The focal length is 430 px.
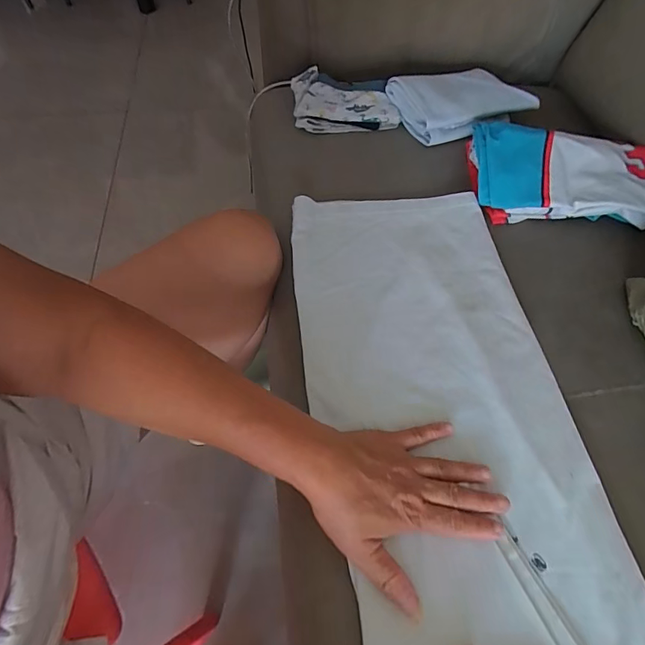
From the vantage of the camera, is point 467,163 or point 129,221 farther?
point 129,221

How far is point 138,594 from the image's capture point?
679 millimetres

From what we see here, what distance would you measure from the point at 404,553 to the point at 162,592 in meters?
0.479

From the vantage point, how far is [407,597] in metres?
0.346

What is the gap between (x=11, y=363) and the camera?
0.898 ft

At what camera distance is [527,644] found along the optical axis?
0.348 metres

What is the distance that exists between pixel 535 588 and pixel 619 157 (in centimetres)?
52.5

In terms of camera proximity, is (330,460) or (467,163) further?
(467,163)

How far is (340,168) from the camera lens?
66.8 cm

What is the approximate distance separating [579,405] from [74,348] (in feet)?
1.487

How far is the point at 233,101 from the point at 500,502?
144.1 cm

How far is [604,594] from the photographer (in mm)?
365

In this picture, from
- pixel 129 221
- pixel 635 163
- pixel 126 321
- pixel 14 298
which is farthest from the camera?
pixel 129 221

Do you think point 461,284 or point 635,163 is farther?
point 635,163

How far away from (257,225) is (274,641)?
0.588 m

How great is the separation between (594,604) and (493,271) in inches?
12.23

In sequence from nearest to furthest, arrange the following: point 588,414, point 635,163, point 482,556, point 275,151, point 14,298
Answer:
point 14,298 → point 482,556 → point 588,414 → point 635,163 → point 275,151

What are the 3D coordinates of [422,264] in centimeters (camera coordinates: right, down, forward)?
(12.0, -7.4, 51.0)

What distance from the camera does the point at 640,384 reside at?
1.518 feet

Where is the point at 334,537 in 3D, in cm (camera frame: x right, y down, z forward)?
(0.9, 15.7, 35.3)

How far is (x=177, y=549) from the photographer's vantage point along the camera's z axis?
71.5 cm

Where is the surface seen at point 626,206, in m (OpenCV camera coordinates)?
(0.381, -0.150, 0.522)

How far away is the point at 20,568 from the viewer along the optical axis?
1.084ft
